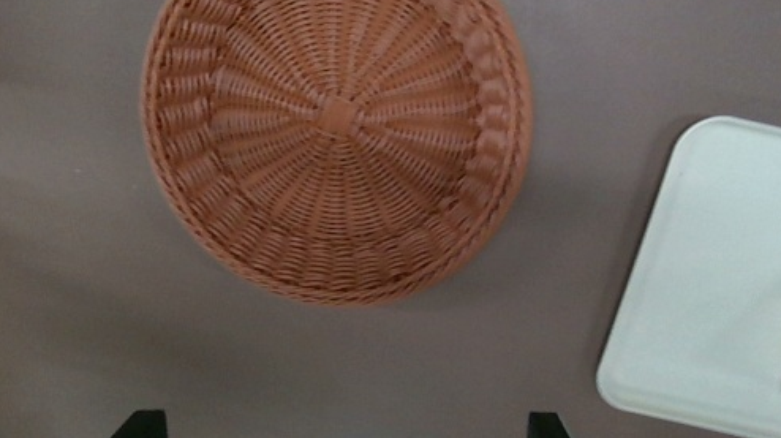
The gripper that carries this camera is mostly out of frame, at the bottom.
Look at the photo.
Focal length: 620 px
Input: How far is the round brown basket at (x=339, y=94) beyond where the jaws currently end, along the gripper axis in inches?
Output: 13.7
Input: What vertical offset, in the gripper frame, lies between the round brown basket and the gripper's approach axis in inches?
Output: up: 4.0
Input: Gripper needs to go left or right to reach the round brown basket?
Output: left
